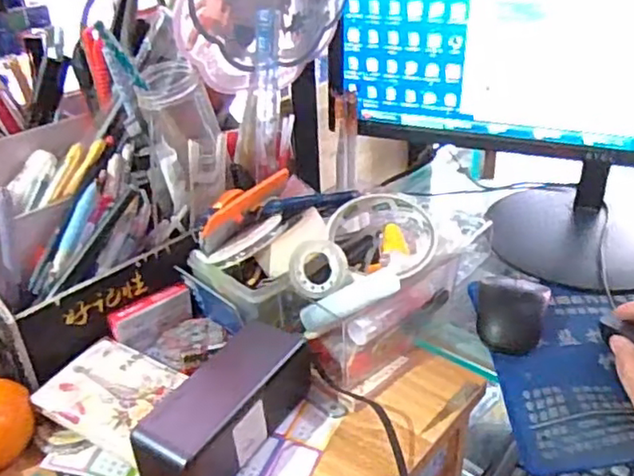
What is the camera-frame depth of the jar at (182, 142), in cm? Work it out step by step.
Edge pixels: (150, 65), (206, 212)
Physical size across the view ≈ 12.6 cm
Apparent size = √((206 - 150)² + (212 - 65)²) = 157 px
Focal length ≈ 630 px
Depth = focal length × physical size / apparent size = 630 × 12.6 / 157 = 50.6 cm
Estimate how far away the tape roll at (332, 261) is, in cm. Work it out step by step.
Edge pixels: (288, 269), (348, 269)
Physical size across the view ≈ 4.5 cm
Apparent size = 348 - 288 = 60 px
Depth = focal length × physical size / apparent size = 630 × 4.5 / 60 = 47.2 cm
